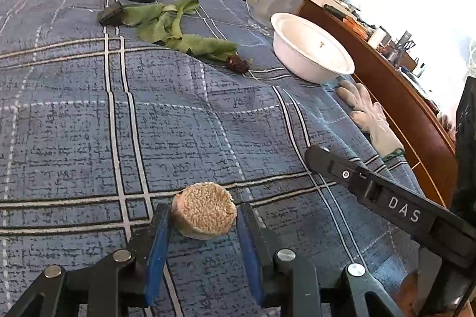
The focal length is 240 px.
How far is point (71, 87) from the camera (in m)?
0.155
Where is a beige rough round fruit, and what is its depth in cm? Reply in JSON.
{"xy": [204, 211], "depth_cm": 11.2}
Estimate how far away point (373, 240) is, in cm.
16.8
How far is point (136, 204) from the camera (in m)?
0.125
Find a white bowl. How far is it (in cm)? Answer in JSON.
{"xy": [312, 40], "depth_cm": 34.7}
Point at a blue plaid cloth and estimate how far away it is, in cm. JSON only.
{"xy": [71, 126], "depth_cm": 13.6}
